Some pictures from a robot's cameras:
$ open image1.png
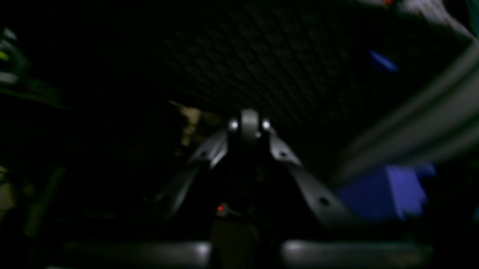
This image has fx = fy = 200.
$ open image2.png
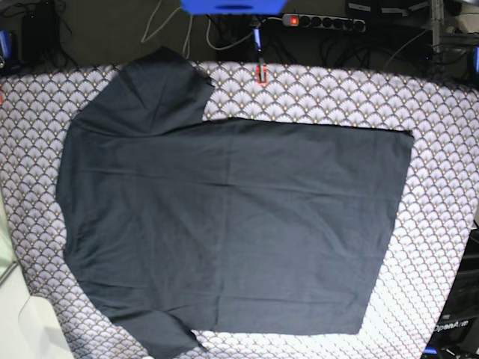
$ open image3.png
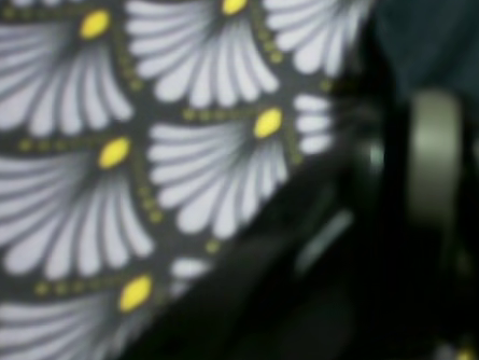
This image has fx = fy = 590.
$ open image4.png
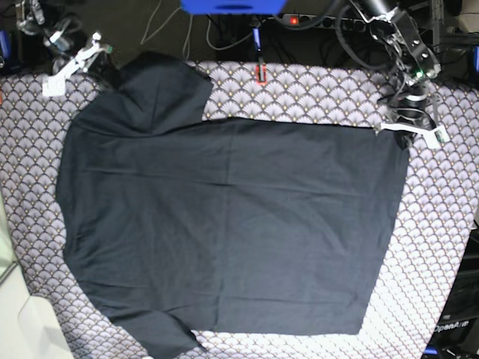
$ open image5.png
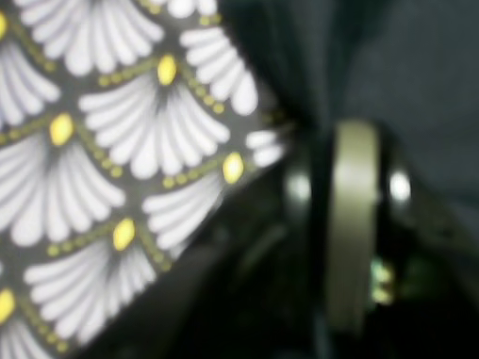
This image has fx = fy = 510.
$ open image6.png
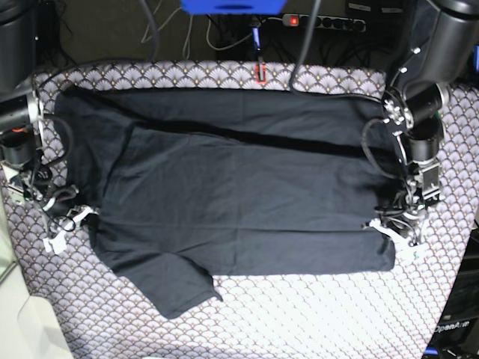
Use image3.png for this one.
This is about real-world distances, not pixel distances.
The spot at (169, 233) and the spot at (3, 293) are 1.1 inches apart.
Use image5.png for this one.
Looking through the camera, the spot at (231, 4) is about 4.9 inches away.
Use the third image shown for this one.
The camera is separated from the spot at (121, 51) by 5.0 inches.
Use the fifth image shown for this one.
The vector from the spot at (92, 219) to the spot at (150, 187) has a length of 0.6 inches.
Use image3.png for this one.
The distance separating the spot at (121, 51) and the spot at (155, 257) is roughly 1.6 inches.
